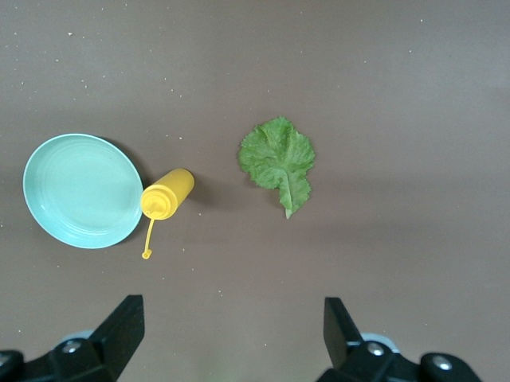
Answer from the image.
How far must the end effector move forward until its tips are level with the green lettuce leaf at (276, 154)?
363 mm.
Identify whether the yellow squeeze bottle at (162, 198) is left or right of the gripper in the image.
Left.
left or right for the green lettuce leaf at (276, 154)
Right.
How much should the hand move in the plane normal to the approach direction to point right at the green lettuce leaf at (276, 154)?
47 mm right, 81 mm up.
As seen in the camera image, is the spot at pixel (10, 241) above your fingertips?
Yes.
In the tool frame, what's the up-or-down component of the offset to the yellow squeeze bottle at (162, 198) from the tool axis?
26 mm up.
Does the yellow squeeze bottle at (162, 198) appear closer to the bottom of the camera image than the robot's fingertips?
No.
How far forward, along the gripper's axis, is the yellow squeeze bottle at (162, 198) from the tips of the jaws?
225 mm.
